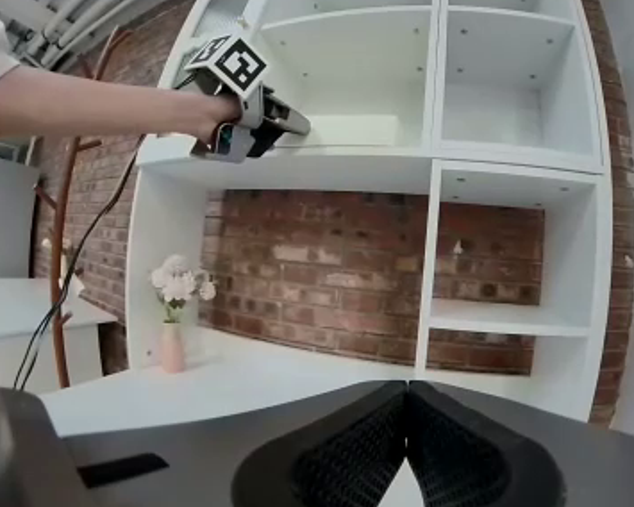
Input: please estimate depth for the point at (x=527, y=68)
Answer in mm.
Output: 420
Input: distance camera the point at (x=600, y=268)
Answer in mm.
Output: 254
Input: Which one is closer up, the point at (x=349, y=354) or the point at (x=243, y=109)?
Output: point at (x=243, y=109)
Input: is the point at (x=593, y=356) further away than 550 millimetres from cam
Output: No
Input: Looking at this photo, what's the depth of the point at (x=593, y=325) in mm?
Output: 255
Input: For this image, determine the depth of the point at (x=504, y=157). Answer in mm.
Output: 321
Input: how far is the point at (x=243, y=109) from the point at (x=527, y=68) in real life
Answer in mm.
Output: 618
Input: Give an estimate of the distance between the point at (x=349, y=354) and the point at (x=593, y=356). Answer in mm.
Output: 597
